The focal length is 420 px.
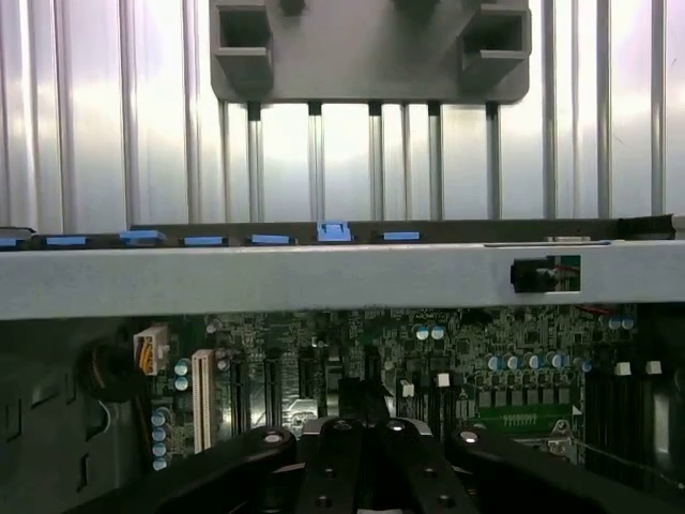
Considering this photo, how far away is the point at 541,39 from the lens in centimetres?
28.5

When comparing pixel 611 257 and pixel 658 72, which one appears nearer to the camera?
pixel 611 257

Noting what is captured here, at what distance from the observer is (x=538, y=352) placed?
268 millimetres

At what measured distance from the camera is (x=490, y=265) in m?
0.112

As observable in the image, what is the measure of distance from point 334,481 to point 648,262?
0.101 metres

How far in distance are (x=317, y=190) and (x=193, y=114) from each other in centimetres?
9.4

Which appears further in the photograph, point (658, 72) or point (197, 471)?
point (658, 72)

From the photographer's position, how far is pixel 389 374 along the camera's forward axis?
0.861 feet

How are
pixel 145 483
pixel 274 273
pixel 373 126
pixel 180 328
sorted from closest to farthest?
pixel 145 483 < pixel 274 273 < pixel 180 328 < pixel 373 126

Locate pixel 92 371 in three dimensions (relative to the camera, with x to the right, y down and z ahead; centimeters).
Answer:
(-11.4, 5.0, 19.1)

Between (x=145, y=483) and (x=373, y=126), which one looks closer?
(x=145, y=483)

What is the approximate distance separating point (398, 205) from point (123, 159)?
0.590 feet

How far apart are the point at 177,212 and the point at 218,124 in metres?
0.063

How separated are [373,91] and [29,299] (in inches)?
9.05

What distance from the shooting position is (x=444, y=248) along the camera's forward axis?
0.364 feet

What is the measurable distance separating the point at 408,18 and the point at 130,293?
0.836 feet

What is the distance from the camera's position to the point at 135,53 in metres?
0.267

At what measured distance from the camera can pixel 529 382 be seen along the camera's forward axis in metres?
0.267

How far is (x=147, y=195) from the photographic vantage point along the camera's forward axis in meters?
0.270

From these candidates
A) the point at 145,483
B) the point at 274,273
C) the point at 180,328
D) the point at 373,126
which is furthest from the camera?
the point at 373,126

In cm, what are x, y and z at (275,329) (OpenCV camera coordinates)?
(-4.0, 4.1, 25.8)

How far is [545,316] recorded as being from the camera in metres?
0.268

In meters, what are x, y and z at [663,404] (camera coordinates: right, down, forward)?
(0.208, 0.092, 0.270)
